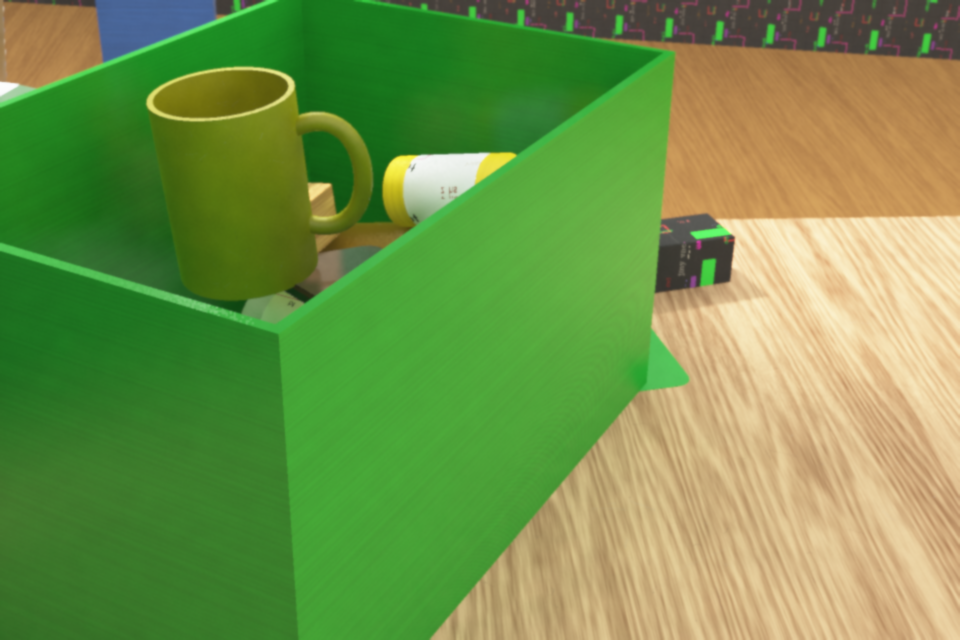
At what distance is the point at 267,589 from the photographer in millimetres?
529

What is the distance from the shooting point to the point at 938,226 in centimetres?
108.9

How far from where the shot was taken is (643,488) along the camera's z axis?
764 mm

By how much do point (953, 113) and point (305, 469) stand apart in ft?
11.260

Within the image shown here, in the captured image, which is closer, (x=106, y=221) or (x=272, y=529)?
(x=272, y=529)

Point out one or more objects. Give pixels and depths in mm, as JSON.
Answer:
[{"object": "mug", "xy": [245, 180], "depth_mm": 688}]

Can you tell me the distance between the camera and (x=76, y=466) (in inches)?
21.90

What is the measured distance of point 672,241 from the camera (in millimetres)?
966

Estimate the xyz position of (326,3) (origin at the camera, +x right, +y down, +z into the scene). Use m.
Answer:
(-0.098, -0.203, 0.856)

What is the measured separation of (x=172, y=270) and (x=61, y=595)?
262 mm

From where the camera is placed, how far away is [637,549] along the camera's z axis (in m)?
0.715

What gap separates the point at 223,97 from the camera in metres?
0.740

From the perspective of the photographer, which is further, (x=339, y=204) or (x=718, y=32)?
(x=718, y=32)

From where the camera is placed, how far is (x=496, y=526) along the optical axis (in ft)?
2.274

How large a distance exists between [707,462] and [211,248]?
12.29 inches

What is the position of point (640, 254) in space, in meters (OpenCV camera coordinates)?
(0.095, -0.039, 0.793)

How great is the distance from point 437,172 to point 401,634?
28.3cm

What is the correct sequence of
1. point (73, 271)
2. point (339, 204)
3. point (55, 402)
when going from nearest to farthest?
point (73, 271) → point (55, 402) → point (339, 204)
